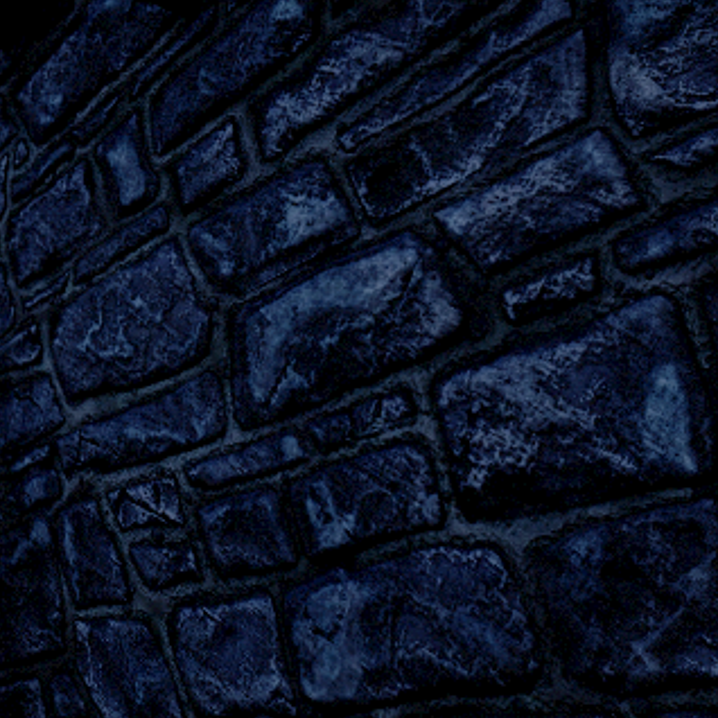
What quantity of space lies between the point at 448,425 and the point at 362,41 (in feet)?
5.12

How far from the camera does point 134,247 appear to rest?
3.68 m

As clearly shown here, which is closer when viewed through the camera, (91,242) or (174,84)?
(174,84)

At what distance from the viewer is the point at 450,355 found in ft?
9.18

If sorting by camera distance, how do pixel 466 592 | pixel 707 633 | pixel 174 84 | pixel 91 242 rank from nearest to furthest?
1. pixel 707 633
2. pixel 466 592
3. pixel 174 84
4. pixel 91 242

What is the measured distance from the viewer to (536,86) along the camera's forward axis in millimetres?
2627

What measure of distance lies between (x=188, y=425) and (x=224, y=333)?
52cm

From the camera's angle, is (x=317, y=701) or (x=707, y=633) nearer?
(x=707, y=633)

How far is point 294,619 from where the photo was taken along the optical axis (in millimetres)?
3193

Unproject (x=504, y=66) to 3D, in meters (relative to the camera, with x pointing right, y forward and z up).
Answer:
(0.50, 2.68, 1.02)

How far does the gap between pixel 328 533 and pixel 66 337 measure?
1979 millimetres

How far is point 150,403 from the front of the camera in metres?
3.64

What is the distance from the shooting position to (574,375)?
2569 mm

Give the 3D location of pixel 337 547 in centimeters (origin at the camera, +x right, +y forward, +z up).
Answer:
(-10, 307, -81)

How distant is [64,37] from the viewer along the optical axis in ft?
12.9

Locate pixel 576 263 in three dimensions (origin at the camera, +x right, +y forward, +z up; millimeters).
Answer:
(723, 2564, 318)

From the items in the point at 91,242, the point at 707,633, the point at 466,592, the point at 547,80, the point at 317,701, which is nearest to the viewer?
the point at 707,633

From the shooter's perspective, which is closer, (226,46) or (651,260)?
(651,260)

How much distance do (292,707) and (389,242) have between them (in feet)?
6.95

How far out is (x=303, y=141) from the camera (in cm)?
312

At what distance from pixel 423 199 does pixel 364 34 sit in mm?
724

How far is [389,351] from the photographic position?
293 cm

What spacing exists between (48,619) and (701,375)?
376cm
